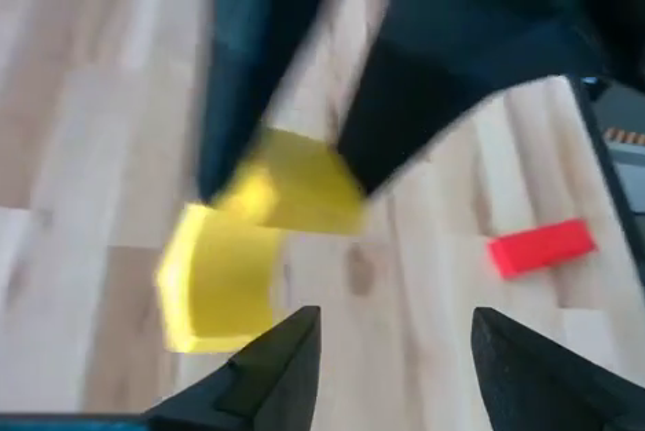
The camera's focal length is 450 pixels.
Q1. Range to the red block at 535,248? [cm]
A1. I'd estimate 34.0 centimeters.

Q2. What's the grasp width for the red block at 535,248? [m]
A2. I'd estimate 0.030 meters.

